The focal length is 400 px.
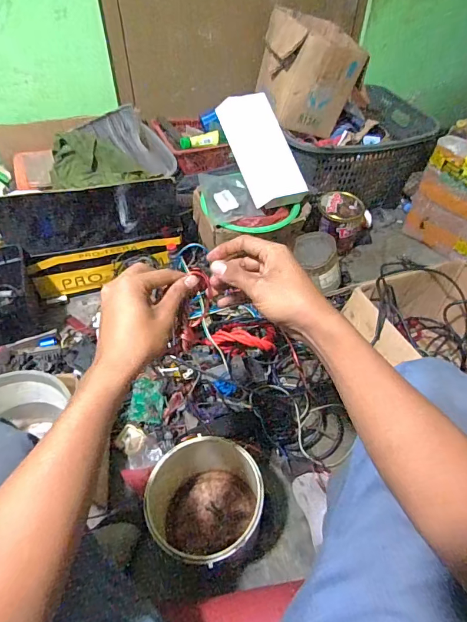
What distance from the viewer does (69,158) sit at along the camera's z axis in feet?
3.270

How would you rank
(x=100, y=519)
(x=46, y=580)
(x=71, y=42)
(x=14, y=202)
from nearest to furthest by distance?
(x=46, y=580), (x=100, y=519), (x=14, y=202), (x=71, y=42)

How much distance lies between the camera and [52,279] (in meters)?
1.105

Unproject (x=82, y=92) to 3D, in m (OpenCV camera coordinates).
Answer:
(-0.411, -0.606, 1.119)

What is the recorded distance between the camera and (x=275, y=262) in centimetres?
40.0

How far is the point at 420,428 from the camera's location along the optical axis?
1.087 ft

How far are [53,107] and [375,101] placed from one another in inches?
39.77

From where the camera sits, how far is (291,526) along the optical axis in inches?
30.35

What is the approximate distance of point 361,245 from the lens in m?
1.269

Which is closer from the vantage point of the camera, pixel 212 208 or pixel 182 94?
pixel 212 208

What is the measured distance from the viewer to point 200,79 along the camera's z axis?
120.4cm

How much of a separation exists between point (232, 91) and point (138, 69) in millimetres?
291

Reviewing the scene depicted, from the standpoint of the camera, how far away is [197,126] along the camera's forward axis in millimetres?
1264

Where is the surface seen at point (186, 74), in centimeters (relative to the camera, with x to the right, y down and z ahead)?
(-13.5, -71.2, 118.7)

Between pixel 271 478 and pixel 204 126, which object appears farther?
pixel 204 126

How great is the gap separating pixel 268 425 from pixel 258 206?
567 millimetres

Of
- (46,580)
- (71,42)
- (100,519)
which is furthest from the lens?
(71,42)

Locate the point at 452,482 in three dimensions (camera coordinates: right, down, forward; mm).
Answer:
(180, 140, 314)

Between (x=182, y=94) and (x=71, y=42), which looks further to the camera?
(x=182, y=94)

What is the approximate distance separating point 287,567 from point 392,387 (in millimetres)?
562

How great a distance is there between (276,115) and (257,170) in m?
0.191

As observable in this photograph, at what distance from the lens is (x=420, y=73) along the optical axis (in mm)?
1544

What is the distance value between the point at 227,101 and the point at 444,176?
65.6cm
